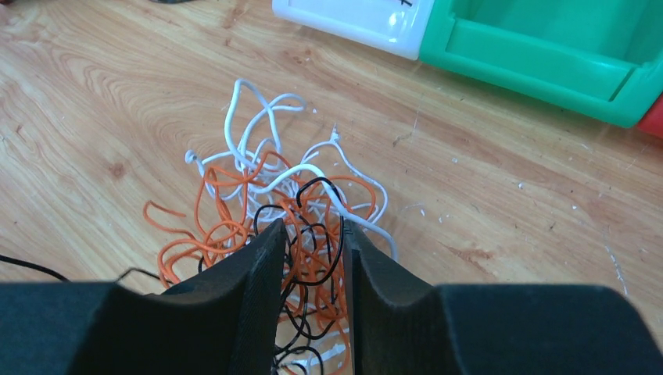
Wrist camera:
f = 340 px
Between pixel <585, 194> and pixel <77, 145>, how far is it?
A. 209 millimeters
B. 666 millimeters
C. 373 millimeters
C
I wonder if pixel <625, 136> is further away from the camera than pixel <84, 169>.
A. No
B. Yes
A
which of pixel <585, 194> and pixel <41, 240> does the camera see from farther away
A. pixel <41, 240>
B. pixel <585, 194>
A
Pixel <402, 110> is how far from pixel <625, 136>?
A. 131 millimeters
B. 223 millimeters
C. 642 millimeters
D. 378 millimeters
A
Depth check: which is nearer the camera, pixel <77, 145> or pixel <402, 110>?
A. pixel <402, 110>
B. pixel <77, 145>
A
How far apart are pixel <84, 169> and pixel <482, 259> in real space, point to point?
A. 552 millimeters
B. 300 millimeters
B
So how far away from us is pixel <482, 259> in this picture?
A. 186 millimeters
B. 60 millimeters
C. 128 millimeters
D. 88 millimeters
A
